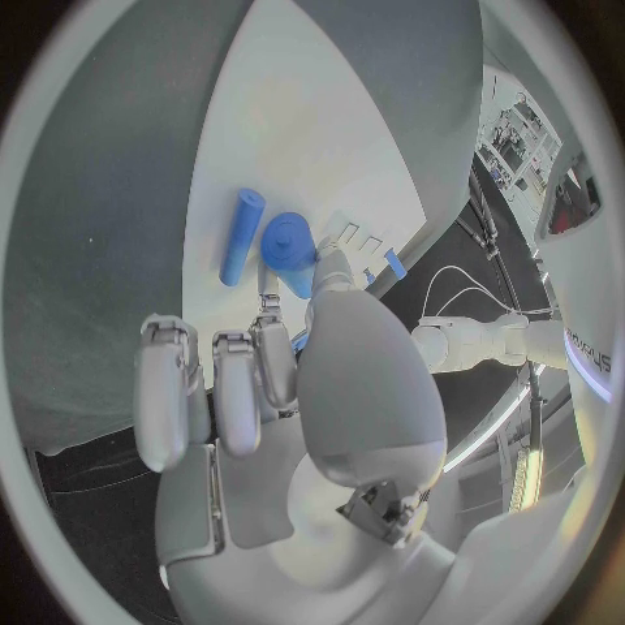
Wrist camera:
Between point (x=363, y=160) and point (x=461, y=307), what's the distance, in inches? Reply in plain English.
About 31.3 inches apart.

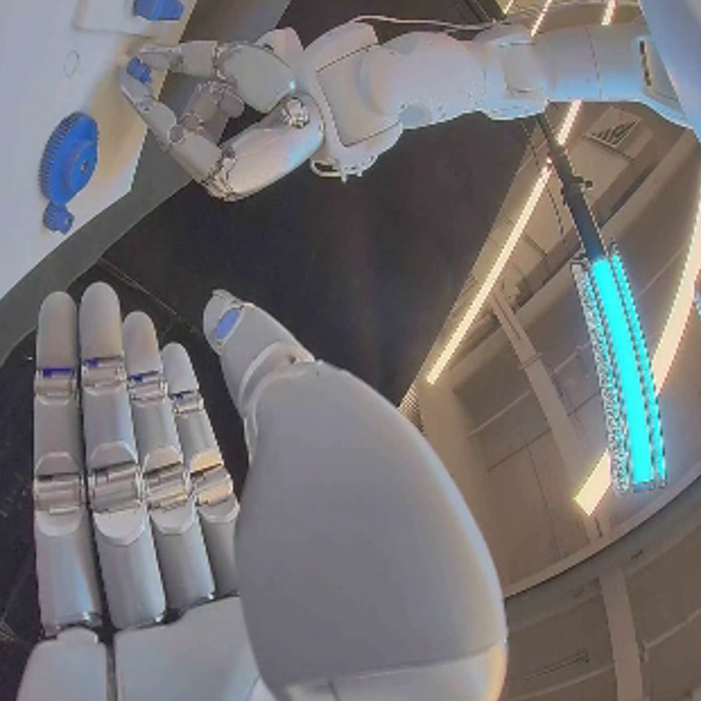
Between point (x=476, y=403) and point (x=469, y=347), what's the distance, in inches? Reply in plain English.
About 18.7 inches apart.

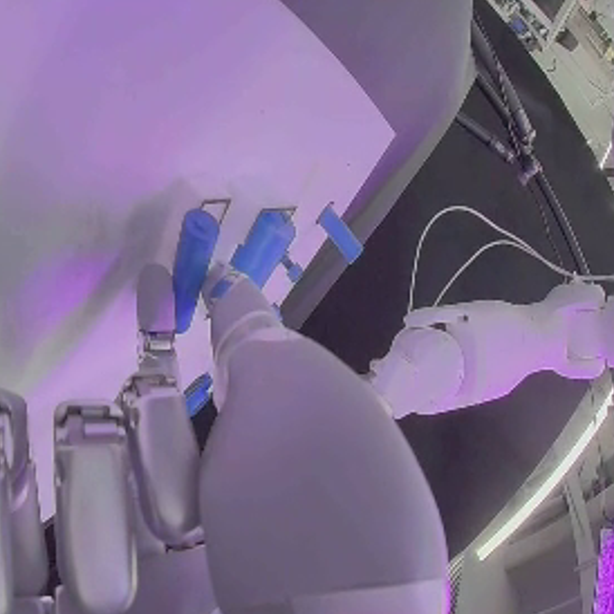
Between point (x=453, y=323) and point (x=469, y=525), what's the distance, in inches? Reply in plain English.
About 38.4 inches apart.

